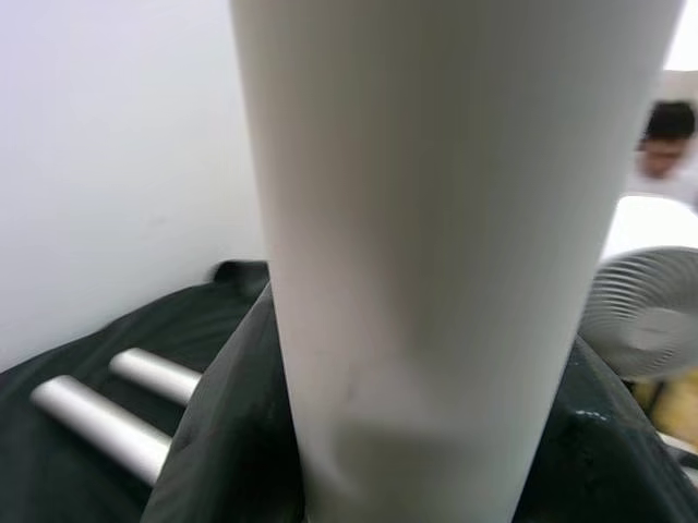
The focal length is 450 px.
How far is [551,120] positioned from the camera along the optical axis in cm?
4.7

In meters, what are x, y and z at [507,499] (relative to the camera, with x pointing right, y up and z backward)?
(0.022, -0.034, -0.062)

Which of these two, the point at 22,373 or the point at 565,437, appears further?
the point at 22,373

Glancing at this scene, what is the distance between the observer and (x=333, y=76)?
0.05 metres

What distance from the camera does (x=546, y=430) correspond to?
0.06 metres

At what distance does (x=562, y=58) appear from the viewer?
0.146 feet

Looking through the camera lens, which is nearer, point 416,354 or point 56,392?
point 416,354

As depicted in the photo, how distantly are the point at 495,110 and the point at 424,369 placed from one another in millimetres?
35

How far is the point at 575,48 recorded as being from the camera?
4.4 centimetres

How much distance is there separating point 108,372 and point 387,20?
581mm

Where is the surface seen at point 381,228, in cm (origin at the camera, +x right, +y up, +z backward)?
(0.3, 0.4, -5.3)

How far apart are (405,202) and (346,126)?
0.01m

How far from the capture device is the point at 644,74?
48 millimetres

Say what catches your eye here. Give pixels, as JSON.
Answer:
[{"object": "fan", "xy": [645, 311]}]

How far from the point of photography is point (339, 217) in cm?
5.4

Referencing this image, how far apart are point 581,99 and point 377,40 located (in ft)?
0.07

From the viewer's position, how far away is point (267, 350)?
0.214 feet
